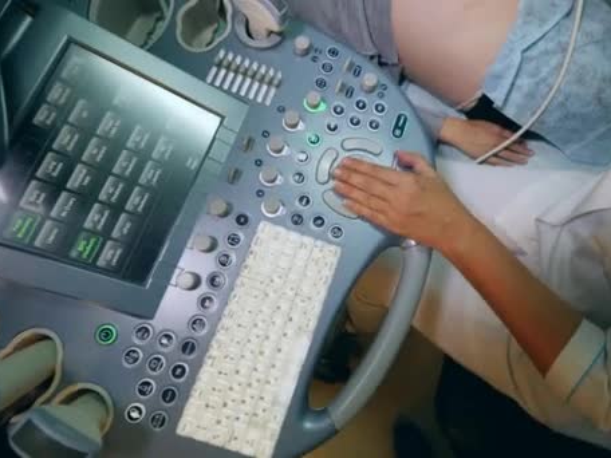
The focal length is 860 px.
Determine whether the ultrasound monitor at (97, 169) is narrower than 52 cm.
yes
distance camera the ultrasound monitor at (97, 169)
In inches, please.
33.0 in
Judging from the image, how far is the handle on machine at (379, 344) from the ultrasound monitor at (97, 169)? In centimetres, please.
34.1 cm
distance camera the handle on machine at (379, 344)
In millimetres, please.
912 mm
